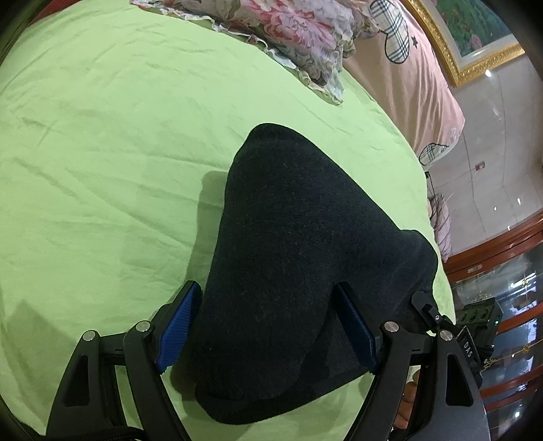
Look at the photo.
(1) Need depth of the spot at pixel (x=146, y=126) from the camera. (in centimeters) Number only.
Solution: 12.0
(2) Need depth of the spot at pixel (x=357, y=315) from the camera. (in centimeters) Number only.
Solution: 8.1
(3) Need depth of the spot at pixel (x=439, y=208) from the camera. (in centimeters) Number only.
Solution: 122.4
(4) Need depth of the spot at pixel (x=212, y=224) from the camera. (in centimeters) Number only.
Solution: 13.4
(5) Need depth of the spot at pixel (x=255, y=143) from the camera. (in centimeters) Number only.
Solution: 11.3
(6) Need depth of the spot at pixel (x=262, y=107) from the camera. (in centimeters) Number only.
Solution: 20.9
